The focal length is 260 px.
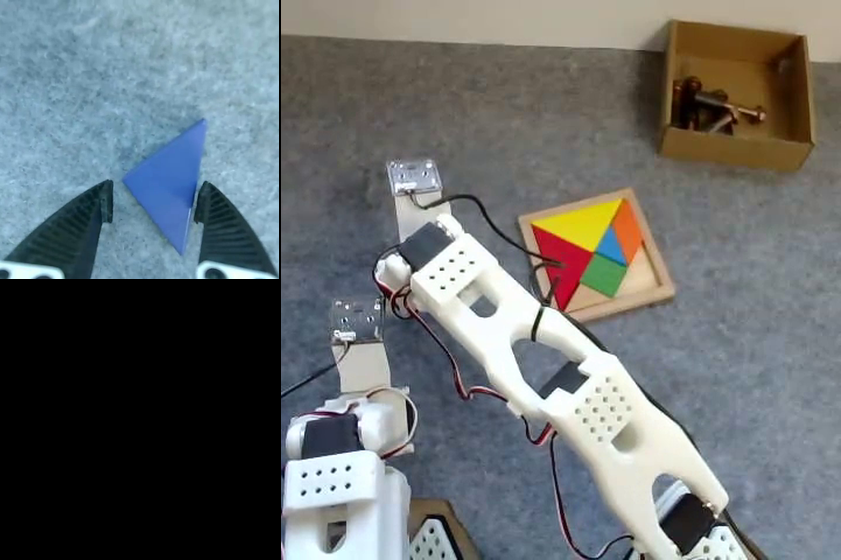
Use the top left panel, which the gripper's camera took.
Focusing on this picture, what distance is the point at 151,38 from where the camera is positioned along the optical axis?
0.388 feet

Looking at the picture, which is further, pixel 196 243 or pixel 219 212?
pixel 196 243

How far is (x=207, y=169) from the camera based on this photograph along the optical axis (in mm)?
126

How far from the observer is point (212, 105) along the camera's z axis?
0.395 ft

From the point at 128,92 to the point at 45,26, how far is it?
1.96 inches

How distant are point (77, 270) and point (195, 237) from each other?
0.071 metres

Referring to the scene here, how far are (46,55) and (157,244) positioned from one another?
10.9cm

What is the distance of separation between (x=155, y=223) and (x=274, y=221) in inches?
2.20

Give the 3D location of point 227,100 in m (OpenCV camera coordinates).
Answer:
(0.039, -0.018, 0.119)

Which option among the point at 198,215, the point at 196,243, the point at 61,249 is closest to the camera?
the point at 61,249

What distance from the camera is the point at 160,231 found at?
0.439ft

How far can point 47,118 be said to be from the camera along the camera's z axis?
13.1 centimetres

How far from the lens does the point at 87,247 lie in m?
0.090

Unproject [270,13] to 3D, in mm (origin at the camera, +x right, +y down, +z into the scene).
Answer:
(55, -53, 112)

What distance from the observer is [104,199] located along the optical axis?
10.9 centimetres

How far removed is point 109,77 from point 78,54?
0.018 metres

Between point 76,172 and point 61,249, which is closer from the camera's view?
point 61,249

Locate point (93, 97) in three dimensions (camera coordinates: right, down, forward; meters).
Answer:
(-0.022, -0.020, 0.126)

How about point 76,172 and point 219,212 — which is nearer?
point 219,212

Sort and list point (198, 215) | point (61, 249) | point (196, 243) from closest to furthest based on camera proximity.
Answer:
point (61, 249) → point (198, 215) → point (196, 243)

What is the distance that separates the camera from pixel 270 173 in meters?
0.122

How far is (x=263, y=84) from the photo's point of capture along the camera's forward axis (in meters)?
0.116

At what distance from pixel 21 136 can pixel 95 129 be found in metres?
0.040
